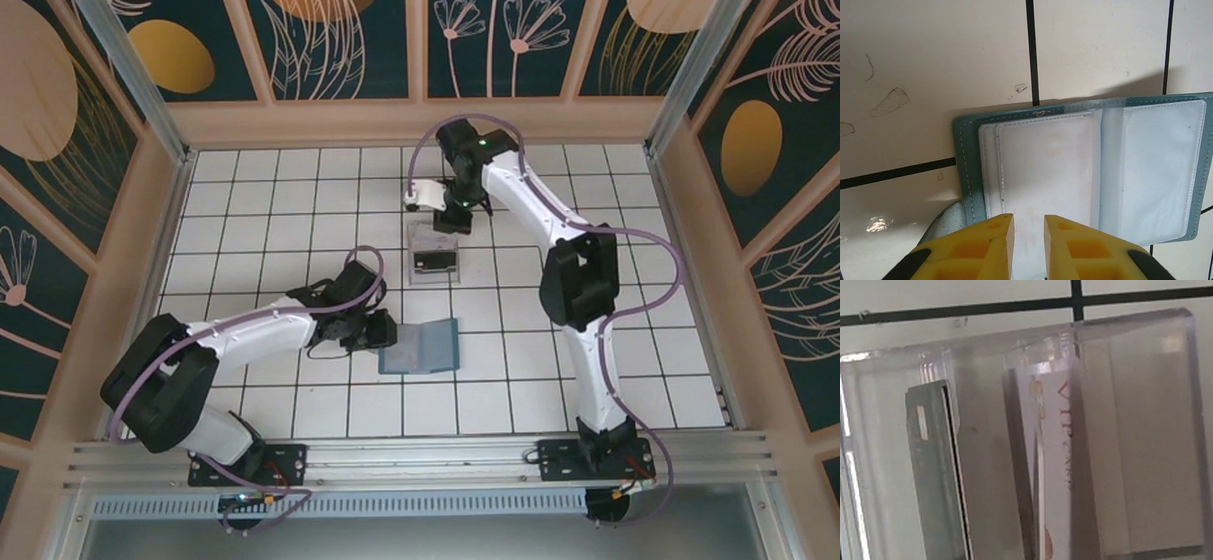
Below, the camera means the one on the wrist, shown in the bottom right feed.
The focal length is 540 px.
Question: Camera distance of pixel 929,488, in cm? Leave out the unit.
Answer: 18.8

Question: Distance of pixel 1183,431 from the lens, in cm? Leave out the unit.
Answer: 20.7

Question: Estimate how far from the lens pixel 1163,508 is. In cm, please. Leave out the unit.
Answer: 20.8

